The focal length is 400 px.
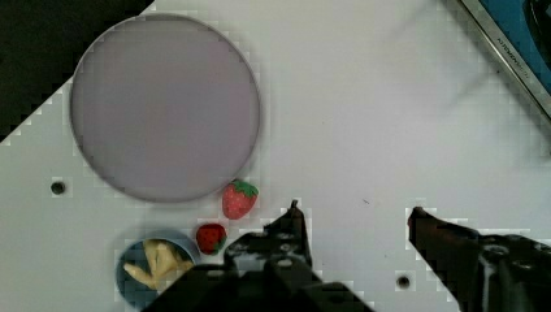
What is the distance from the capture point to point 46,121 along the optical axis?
532 mm

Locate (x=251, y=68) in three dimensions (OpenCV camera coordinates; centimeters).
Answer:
(-4.0, -11.2, 53.8)

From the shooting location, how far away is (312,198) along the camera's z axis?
1.749 feet

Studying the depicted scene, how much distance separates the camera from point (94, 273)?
0.53 metres

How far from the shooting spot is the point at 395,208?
0.53m

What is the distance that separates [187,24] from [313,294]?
48.8cm

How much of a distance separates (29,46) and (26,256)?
854mm

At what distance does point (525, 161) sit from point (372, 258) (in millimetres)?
241

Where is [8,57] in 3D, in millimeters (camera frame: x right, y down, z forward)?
(-780, -268, 1144)

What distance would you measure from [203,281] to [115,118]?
0.48 metres

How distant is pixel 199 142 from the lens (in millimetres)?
529

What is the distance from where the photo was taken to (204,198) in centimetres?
53.1

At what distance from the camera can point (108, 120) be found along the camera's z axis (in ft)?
1.74

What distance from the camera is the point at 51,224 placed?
0.53m

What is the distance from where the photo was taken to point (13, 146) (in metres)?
0.53

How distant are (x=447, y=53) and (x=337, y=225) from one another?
0.902 ft

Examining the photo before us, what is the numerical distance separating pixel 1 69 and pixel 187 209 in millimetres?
961

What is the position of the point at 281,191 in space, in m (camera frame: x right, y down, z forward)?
(0.000, 0.053, 0.535)
